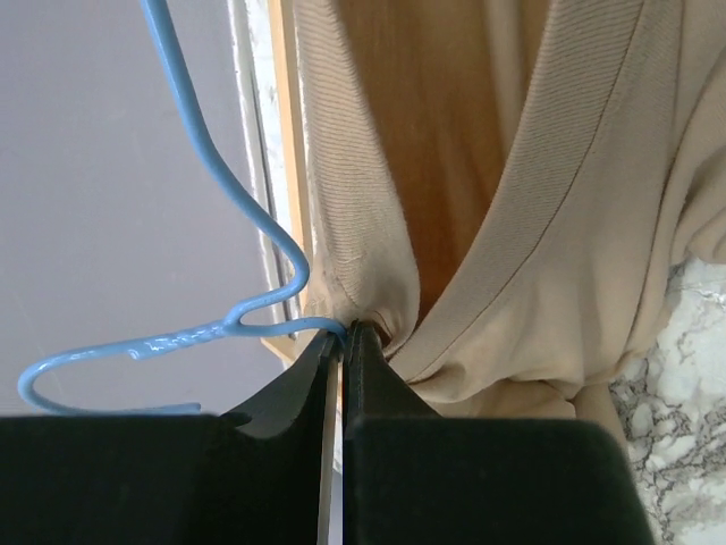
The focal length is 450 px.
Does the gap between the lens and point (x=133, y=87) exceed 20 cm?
yes

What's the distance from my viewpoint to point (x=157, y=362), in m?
Point (x=157, y=362) sits about 0.483 m away.

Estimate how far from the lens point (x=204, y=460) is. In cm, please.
It's roughly 3.1 cm from the lens.

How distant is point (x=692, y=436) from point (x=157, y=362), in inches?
approx 18.7 in

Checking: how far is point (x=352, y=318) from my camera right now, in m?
0.134 m, roughly.

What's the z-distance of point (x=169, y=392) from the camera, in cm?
Its depth is about 50.5 cm.

